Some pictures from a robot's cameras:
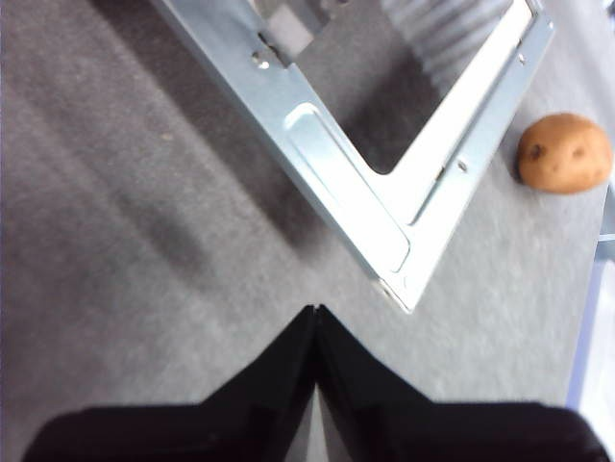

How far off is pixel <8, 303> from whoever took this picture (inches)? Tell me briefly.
The camera is 5.0 inches from pixel <8, 303>.
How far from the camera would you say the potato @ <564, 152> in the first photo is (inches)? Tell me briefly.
Roughly 12.7 inches.
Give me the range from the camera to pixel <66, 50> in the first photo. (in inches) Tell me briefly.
Looks like 5.9 inches.
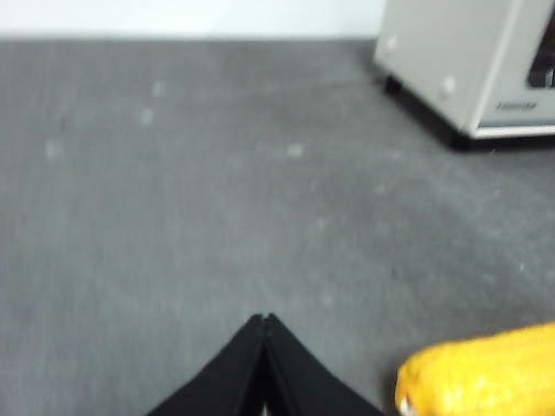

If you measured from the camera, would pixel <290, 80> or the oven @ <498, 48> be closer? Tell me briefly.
That's the oven @ <498, 48>.
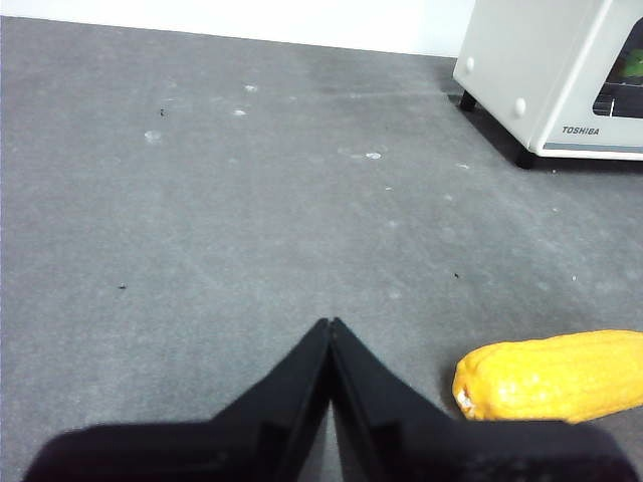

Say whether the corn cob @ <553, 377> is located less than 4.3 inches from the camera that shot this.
Nope.
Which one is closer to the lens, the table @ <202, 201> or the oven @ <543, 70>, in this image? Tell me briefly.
the table
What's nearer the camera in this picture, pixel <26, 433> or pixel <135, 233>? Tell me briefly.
Pixel <26, 433> is closer.
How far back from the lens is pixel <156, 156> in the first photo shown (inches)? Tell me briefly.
Depth: 6.4 inches.
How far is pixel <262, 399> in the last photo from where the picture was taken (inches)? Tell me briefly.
I'd say 3.4 inches.
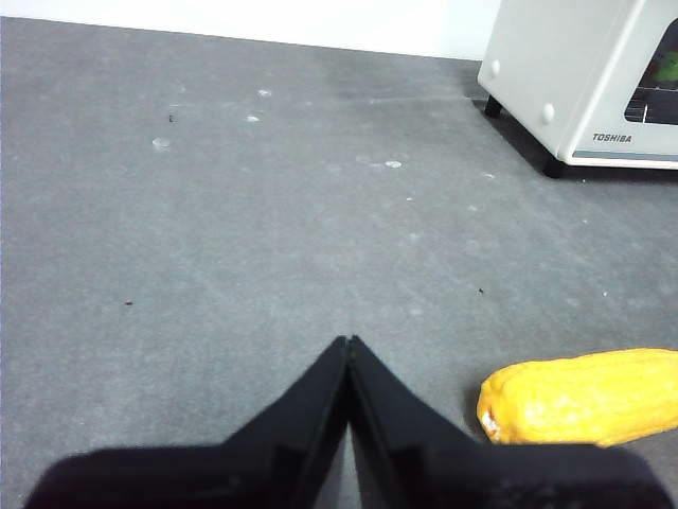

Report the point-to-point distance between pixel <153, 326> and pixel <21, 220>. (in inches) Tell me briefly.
About 5.2 inches apart.
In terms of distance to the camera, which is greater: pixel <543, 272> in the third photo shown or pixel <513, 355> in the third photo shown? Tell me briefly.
Pixel <543, 272> in the third photo shown lies farther out.
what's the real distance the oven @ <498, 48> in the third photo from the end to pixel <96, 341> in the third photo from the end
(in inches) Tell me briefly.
Approximately 14.5 inches.
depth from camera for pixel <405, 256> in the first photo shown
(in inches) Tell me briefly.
Close to 6.9 inches.
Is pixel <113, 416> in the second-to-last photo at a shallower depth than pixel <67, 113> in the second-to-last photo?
Yep.
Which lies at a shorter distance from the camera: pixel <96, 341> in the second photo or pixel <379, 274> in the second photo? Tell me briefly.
Pixel <96, 341> in the second photo is nearer.
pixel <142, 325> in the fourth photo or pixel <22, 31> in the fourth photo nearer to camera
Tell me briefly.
That's pixel <142, 325> in the fourth photo.
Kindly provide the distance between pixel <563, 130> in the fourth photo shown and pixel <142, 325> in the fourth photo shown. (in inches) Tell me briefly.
They're about 15.2 inches apart.
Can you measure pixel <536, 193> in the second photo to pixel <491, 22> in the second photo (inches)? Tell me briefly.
Somewhere around 5.7 inches.
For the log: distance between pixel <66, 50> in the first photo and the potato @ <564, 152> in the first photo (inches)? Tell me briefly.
12.6 inches or so.
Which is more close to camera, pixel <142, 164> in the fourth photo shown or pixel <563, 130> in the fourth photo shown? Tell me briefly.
Pixel <142, 164> in the fourth photo shown is nearer.
